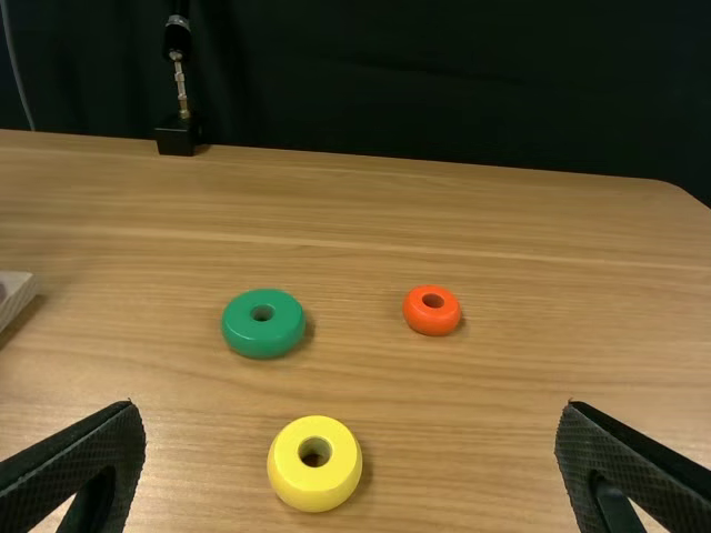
From where the picture was taken, point column 614, row 169 is about 71.1 centimeters away.
A string stretched from point column 638, row 156 to point column 540, row 504 would measure 67.2 centimeters.
The Euclidean distance from point column 449, row 42 to point column 614, row 169 measures 35.1 centimeters.
By my estimate, point column 638, row 156 is 69.6 centimeters from the camera.
By my estimate, point column 619, row 486 is 7.3 centimeters from the camera.
With point column 573, row 210 set to zero depth, point column 449, row 42 sits at 10.4 centimeters.
distance from point column 573, row 210 to point column 668, row 424 is roughly 30.3 centimeters
Measured from the camera, point column 540, row 504 is 22.9 centimeters away.
